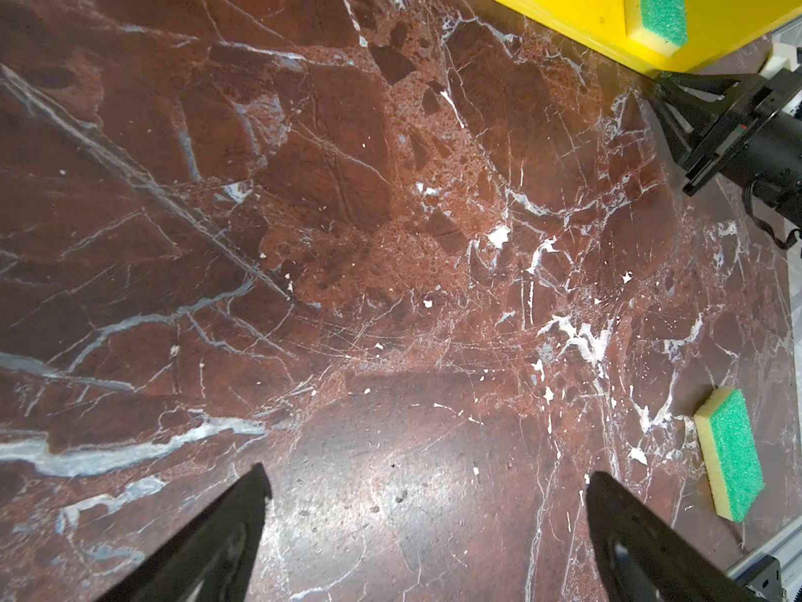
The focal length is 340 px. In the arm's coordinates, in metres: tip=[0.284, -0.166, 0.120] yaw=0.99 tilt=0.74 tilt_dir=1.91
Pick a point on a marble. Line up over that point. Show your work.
Marble: at (332, 241)
Spot straight below the gripper: (331, 412)
Error right in the image ≈ -0.001 m
Error up in the image ≈ 0.091 m
Image right, in the arm's axes = (cos(yaw), sin(yaw)) = (cos(0.99), sin(0.99)) = (0.549, 0.836)
Image up, in the arm's axes = (-sin(yaw), cos(yaw)) = (-0.836, 0.549)
Move = error right × image right + error up × image up = -0.001 × (0.549, 0.836) + 0.091 × (-0.836, 0.549) = (-0.077, 0.049) m
Target = tip + move = (0.284, -0.166) + (-0.077, 0.049) = (0.207, -0.117) m
Distance to move = √((-0.077)² + 0.049²) = 0.091 m
Already lined up (within 0.02 m)? 0.091 ≥ 0.02, so no
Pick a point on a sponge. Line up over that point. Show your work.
Sponge: at (726, 437)
Spot straight below the gripper: (331, 412)
Error right in the image ≈ 0.411 m
Error up in the image ≈ -0.063 m
Image right, in the arm's axes = (cos(yaw), sin(yaw)) = (cos(0.99), sin(0.99)) = (0.549, 0.836)
Image up, in the arm's axes = (-sin(yaw), cos(yaw)) = (-0.836, 0.549)
Move = error right × image right + error up × image up = 0.411 × (0.549, 0.836) + (-0.063) × (-0.836, 0.549) = (0.278, 0.309) m
Target = tip + move = (0.284, -0.166) + (0.278, 0.309) = (0.562, 0.143) m
Distance to move = √(0.278² + 0.309²) = 0.416 m
Already lined up (within 0.02 m)? 0.416 ≥ 0.02, so no
